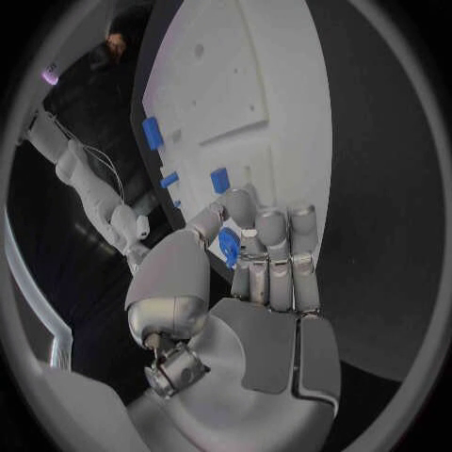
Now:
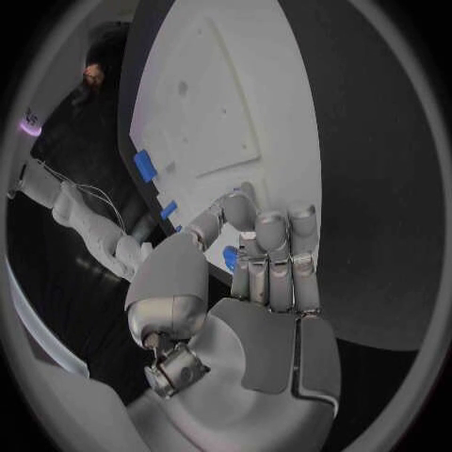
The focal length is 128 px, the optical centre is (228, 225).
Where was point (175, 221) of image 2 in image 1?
[174, 193]
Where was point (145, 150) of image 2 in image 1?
[154, 116]
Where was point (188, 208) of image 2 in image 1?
[189, 180]
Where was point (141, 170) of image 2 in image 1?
[148, 136]
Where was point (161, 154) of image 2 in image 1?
[169, 119]
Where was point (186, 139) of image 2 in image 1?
[195, 103]
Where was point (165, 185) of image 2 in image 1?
[169, 156]
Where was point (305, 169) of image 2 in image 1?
[316, 140]
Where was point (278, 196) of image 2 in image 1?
[283, 170]
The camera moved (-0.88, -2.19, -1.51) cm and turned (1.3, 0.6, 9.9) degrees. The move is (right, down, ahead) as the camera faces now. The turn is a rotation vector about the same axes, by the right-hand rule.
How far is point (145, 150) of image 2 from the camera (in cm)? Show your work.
In image 1: (154, 116)
Lens distortion: too large to triangulate
Estimated depth ≈ 24.2 cm
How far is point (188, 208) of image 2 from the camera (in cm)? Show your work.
In image 1: (189, 180)
Lens distortion: too large to triangulate
Estimated depth ≈ 25.8 cm
